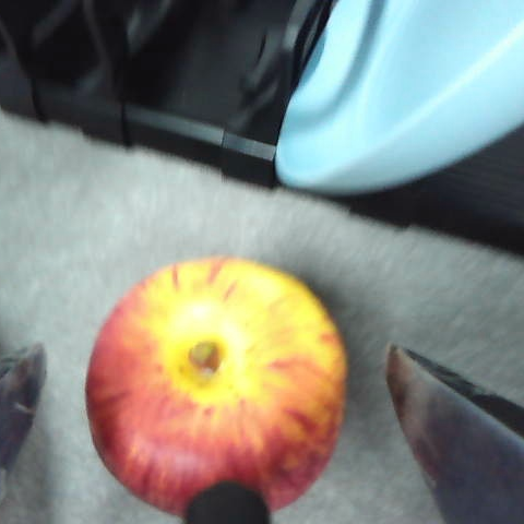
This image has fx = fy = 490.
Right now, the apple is 17 millimeters from the gripper tips.
